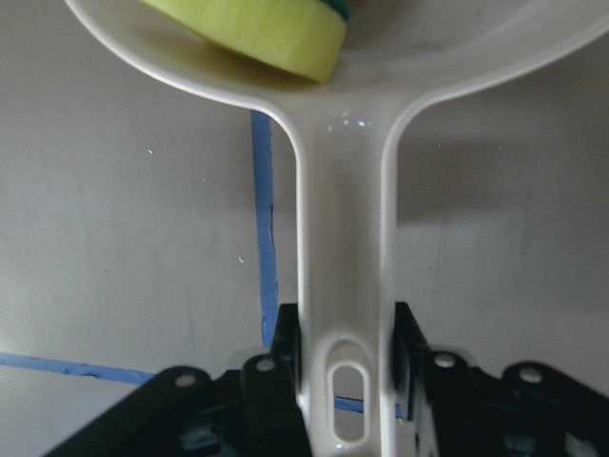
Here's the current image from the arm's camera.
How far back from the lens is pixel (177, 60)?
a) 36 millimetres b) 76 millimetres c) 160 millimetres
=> c
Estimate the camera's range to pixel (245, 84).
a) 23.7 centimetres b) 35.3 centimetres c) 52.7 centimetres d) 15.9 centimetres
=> d
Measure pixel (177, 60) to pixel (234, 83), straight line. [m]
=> 0.023 metres
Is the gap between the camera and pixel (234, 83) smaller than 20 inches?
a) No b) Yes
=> b
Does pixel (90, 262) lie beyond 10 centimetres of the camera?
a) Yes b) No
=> a
